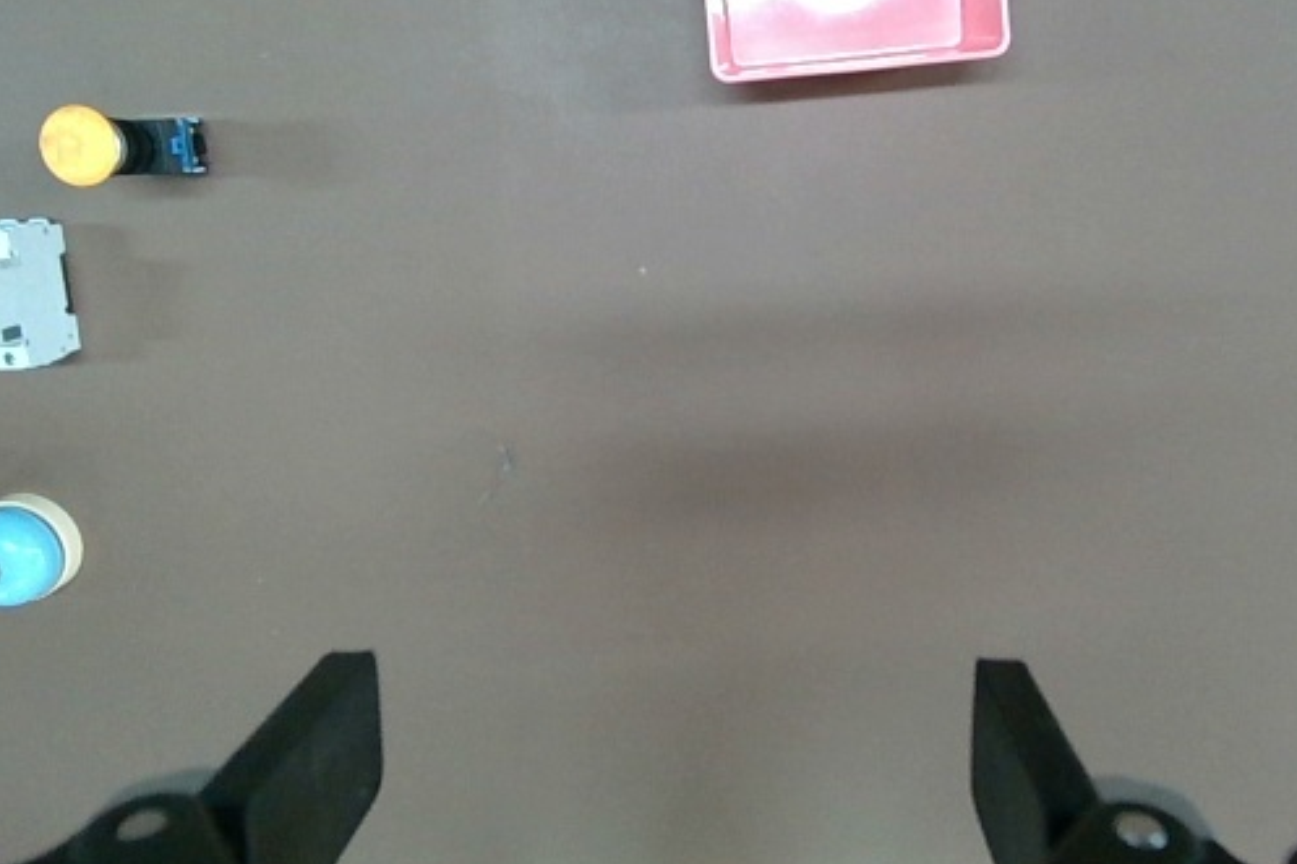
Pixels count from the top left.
The yellow button measures 3.9 centimeters across.
From where the picture was taken, the yellow button is about 48.4 centimeters away.
